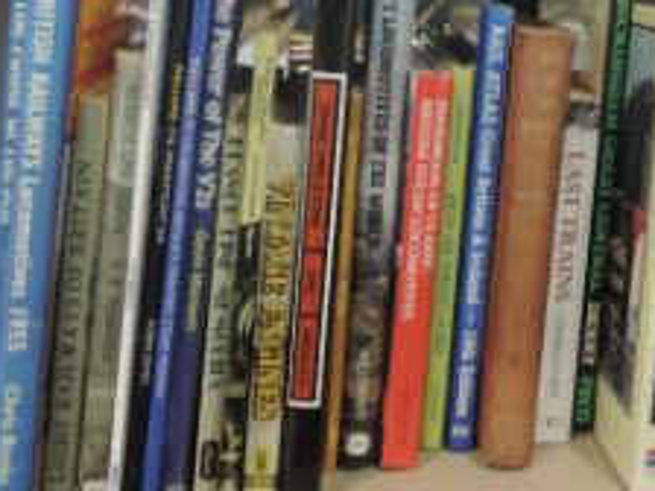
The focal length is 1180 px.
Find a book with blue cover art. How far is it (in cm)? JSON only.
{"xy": [481, 220], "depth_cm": 62.4}
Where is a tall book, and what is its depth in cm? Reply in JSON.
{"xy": [138, 244], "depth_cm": 56.3}
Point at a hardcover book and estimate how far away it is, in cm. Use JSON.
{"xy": [381, 170], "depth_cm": 61.5}
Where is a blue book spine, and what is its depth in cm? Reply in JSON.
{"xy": [176, 235], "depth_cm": 57.2}
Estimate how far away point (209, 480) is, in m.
0.61
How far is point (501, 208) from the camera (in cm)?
62.3
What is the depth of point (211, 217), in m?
0.58
